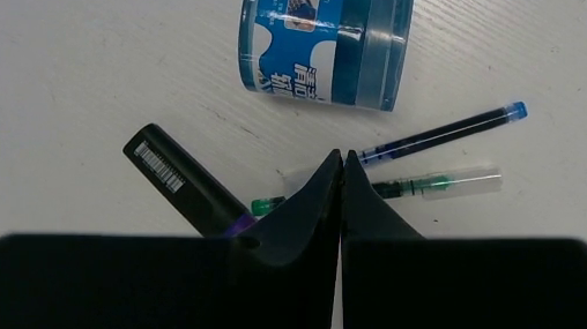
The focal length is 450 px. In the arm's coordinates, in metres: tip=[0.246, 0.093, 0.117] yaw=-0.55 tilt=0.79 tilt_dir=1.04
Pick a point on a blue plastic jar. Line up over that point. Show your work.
Blue plastic jar: pixel (321, 30)
Going straight down, the gripper lands at: (354, 121)
Error right in the image ≈ -0.011 m
Error up in the image ≈ 0.045 m
Image right, in the arm's axes = (cos(yaw), sin(yaw)) = (cos(-0.55), sin(-0.55)) = (0.853, -0.523)
Image up, in the arm's axes = (-sin(yaw), cos(yaw)) = (0.523, 0.853)
Move = error right * image right + error up * image up = -0.011 * (0.853, -0.523) + 0.045 * (0.523, 0.853) = (0.014, 0.044) m
Goal = tip + move = (0.246, 0.093) + (0.014, 0.044) = (0.260, 0.137) m
Distance to move = sqrt(0.014^2 + 0.044^2) = 0.046 m
Lined up to begin with (within 0.02 m)? 0.046 >= 0.02, so no
